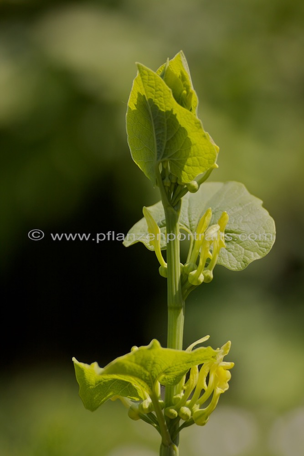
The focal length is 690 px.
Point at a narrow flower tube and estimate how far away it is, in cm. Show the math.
Location: (154, 235)
Opposite edges: (145, 206), (163, 267)
Size in the image = √((163 − 145)² + (267 − 206)²) = 64 px
True size ≈ 2.3 cm
Distance = focal length × true size ÷ size in the image = 690 × 2.3 ÷ 64 = 24.8 cm
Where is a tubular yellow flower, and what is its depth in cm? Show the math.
Location: (213, 385)
Opposite edges: (199, 425), (230, 342)
Size in the image = √((230 − 199)² + (425 − 342)²) = 89 px
True size ≈ 3.1 cm
Distance = focal length × true size ÷ size in the image = 690 × 3.1 ÷ 89 = 24.0 cm
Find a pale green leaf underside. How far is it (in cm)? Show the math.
Location: (238, 227)
Opposite edges: (141, 219), (274, 227)
Size in the image = √((274 − 141)² + (227 − 219)²) = 133 px
True size ≈ 5.3 cm
Distance = focal length × true size ÷ size in the image = 690 × 5.3 ÷ 133 = 27.5 cm
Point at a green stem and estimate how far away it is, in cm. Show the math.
Location: (172, 302)
Opposite edges: (158, 172), (172, 455)
Size in the image = √((172 − 158)² + (455 − 172)²) = 283 px
True size ≈ 9.9 cm
Distance = focal length × true size ÷ size in the image = 690 × 9.9 ÷ 283 = 24.1 cm
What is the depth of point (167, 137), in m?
0.231
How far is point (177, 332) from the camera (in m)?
0.238
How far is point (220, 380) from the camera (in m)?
0.243
